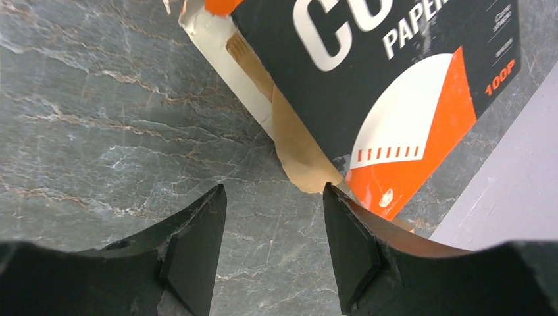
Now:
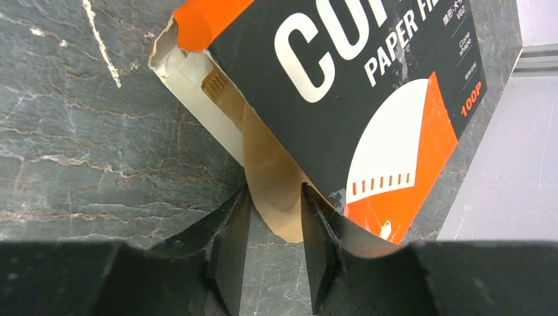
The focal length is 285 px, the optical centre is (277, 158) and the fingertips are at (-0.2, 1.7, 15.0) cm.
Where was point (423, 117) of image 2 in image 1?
[441, 93]
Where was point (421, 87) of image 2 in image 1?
[443, 62]
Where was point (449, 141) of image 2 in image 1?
[467, 119]
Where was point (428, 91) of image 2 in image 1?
[451, 67]
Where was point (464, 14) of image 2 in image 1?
out of view
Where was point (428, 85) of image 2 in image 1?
[451, 60]
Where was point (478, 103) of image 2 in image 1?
[507, 82]
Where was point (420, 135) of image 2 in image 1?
[436, 111]
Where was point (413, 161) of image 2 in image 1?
[424, 135]
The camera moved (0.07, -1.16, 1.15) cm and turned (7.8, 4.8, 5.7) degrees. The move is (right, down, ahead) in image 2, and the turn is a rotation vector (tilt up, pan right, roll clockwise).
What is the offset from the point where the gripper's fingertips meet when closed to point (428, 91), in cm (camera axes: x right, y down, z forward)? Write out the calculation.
Match in image 1: (451, 67)
Lens distortion: too large to triangulate
Estimated depth ≈ 13.5 cm
Right of the camera = (x - centre x) * depth / focal length = (428 - 277) * 13.5 / 285 = 7.2 cm
Down from the camera = (y - centre y) * depth / focal length = (91 - 158) * 13.5 / 285 = -3.2 cm
From the fingertips = (right, down, depth) - fingertips = (7.2, -3.2, 13.5) - (-0.2, 1.7, 15.0) = (7.4, -4.9, -1.5) cm
Between the fingers? no
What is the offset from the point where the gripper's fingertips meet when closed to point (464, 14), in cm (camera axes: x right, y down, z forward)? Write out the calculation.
Match in image 1: out of view, so can't triangulate
Estimated depth ≈ 14.1 cm
Right of the camera ≈ 9.4 cm
Down from the camera ≈ -7.2 cm
From the fingertips = (right, down, depth) - fingertips = (9.4, -7.2, 14.1) - (-0.2, 1.7, 15.0) = (9.6, -8.9, -0.9) cm
Between the fingers? no
